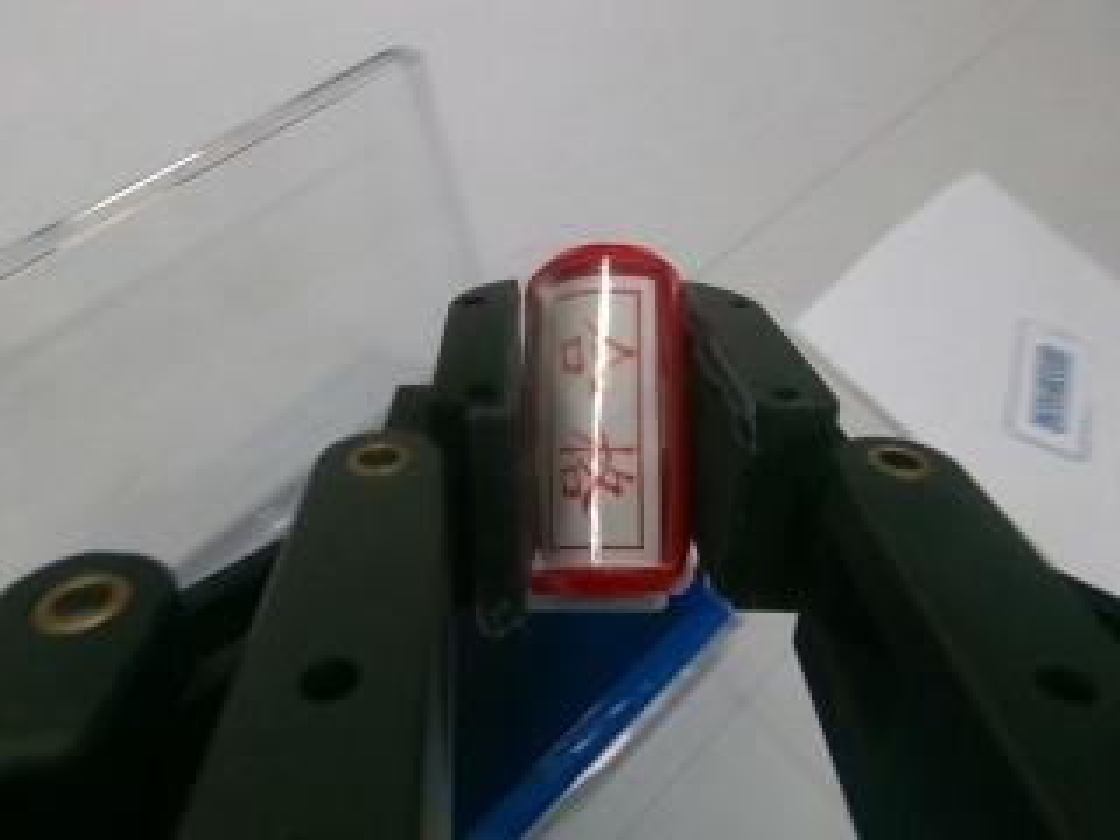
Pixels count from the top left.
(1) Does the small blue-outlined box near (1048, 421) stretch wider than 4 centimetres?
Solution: No.
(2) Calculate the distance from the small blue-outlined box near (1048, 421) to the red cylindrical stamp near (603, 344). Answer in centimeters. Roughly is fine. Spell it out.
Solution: Nineteen centimetres.
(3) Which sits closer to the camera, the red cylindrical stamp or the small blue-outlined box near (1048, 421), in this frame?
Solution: The red cylindrical stamp.
